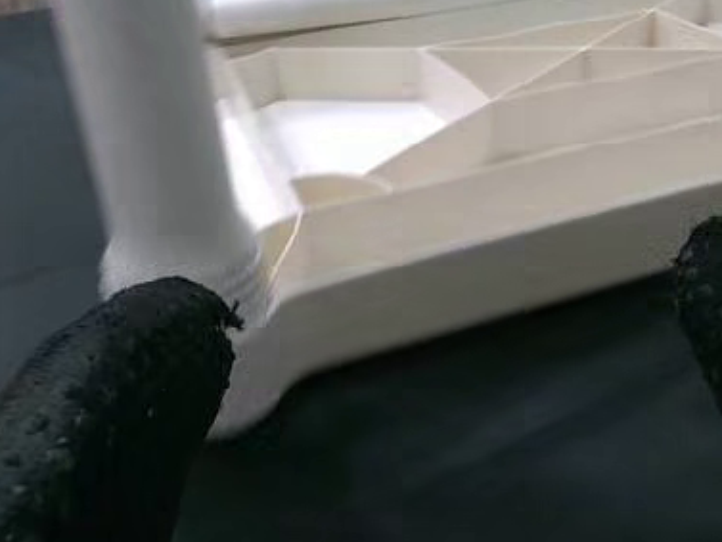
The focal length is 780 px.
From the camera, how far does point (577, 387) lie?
24.9cm

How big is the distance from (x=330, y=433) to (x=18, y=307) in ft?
0.523

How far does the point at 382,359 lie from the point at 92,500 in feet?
0.668

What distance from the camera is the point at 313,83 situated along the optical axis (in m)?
0.437

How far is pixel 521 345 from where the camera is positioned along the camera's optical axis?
0.265m

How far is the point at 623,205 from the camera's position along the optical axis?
0.225m

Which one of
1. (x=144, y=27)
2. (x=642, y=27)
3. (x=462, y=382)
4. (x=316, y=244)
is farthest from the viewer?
(x=642, y=27)

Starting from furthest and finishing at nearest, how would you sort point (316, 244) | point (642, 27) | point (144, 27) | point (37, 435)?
1. point (642, 27)
2. point (316, 244)
3. point (144, 27)
4. point (37, 435)

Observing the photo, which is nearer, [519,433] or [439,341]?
[519,433]

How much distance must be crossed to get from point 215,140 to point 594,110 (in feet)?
0.616

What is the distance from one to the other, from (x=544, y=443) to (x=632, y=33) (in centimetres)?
28.2

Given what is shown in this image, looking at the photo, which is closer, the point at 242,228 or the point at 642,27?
the point at 242,228

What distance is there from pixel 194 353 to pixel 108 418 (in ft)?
0.065

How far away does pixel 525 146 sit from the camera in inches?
11.96

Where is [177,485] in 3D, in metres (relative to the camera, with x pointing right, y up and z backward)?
(-0.020, -0.023, -0.086)

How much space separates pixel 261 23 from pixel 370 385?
268 millimetres

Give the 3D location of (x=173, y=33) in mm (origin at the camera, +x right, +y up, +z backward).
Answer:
(-41, 53, -171)

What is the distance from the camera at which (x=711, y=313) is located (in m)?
0.087

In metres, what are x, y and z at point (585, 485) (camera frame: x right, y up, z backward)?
(0.064, -0.061, -0.219)

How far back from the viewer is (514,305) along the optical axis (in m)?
0.239

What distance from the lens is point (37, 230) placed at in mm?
382

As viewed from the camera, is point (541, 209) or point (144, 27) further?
point (541, 209)

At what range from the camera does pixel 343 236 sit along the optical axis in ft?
0.730
